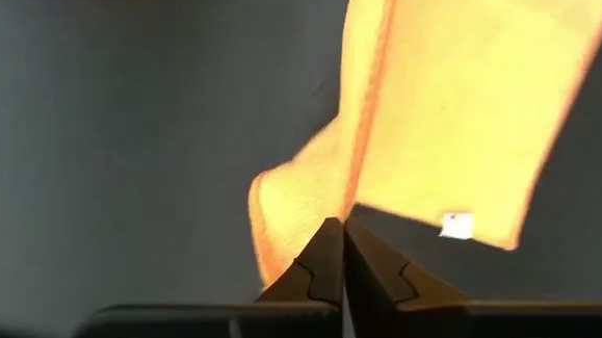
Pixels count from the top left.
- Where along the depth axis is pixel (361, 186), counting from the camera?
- About 24.3 centimeters
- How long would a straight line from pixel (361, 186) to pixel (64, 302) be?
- About 29.7 centimeters
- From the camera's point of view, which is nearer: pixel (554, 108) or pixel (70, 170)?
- Pixel (554, 108)
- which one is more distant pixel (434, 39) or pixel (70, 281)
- Pixel (70, 281)
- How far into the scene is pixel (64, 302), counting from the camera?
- About 31.6 centimeters
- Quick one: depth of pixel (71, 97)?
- About 27.1 centimeters
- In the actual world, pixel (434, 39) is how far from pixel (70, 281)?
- About 36.4 centimeters
